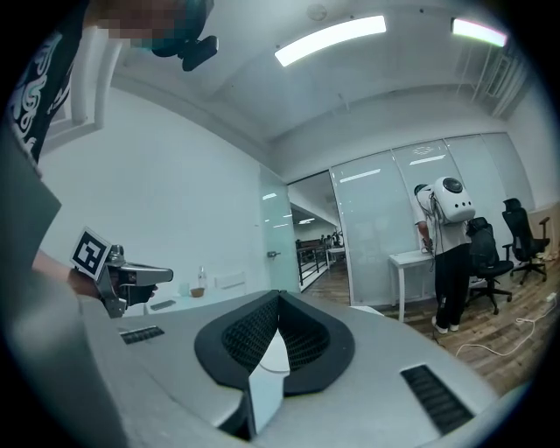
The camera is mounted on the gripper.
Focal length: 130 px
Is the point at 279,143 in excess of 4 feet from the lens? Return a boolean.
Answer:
True
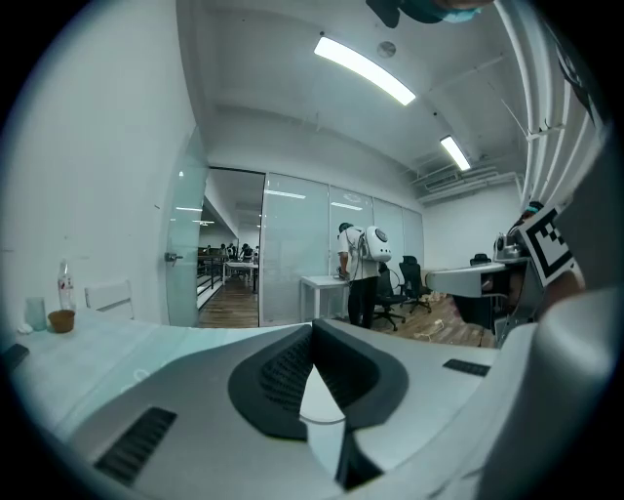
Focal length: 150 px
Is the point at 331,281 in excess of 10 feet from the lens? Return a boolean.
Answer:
False
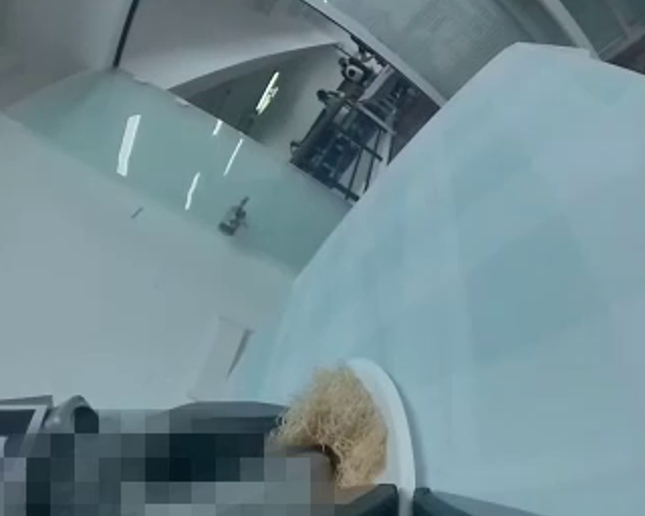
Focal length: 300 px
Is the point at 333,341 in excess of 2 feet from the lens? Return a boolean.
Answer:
False
